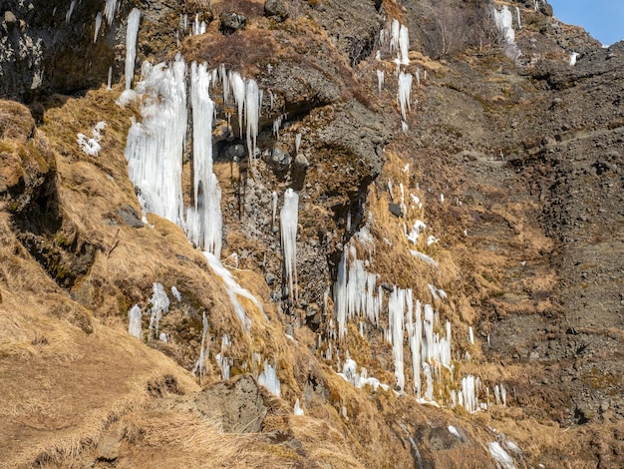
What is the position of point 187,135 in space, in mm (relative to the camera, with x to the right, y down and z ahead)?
(-3108, -2484, 15656)

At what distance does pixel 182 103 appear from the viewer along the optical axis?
1584 cm

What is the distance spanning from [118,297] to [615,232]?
25162mm

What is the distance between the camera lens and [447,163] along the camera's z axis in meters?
32.6

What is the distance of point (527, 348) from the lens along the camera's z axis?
26.0 m

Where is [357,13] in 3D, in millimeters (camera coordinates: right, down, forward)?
(1635, -7958, 22531)

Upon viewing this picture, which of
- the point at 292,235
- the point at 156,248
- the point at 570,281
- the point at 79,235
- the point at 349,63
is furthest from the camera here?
the point at 570,281

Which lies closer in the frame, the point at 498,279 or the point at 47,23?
the point at 47,23

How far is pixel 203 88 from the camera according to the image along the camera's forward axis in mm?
16156

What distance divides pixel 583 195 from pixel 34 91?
25618mm

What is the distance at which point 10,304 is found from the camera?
6.76 metres

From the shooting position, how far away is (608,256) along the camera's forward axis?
27.3 metres

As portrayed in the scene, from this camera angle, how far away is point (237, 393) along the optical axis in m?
6.25

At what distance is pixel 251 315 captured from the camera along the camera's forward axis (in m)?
12.4

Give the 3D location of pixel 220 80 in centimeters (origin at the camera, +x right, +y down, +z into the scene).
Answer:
(-237, -400, 1623)

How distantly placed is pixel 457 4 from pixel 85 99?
3803 cm

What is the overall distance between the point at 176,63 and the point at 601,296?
64.6 feet

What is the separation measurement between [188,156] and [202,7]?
501 centimetres

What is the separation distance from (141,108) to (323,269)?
20.9 feet

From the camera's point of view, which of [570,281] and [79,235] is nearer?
[79,235]

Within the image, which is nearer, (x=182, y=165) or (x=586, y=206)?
(x=182, y=165)

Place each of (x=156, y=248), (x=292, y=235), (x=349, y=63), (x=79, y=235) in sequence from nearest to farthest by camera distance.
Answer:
(x=79, y=235)
(x=156, y=248)
(x=292, y=235)
(x=349, y=63)

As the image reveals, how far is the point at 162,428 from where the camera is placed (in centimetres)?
549
